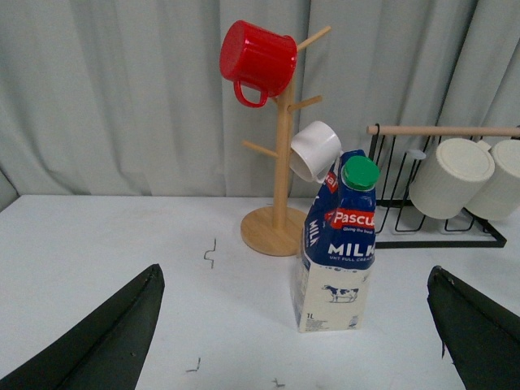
* **the cup @ 317,145 horizontal offset from tool tip:** 0.075 m to the right.
* **the red mug @ 257,56 horizontal offset from tool tip:** 0.011 m to the left.
* **the green cap @ 360,172 horizontal offset from tool tip:** 0.079 m to the right.
* **the wooden mug tree @ 270,229 offset from the gripper tips along pointing direction:** 0.360 m.
* **Camera frame vertical offset sign from the tool axis for the red mug @ 257,56:** Up.
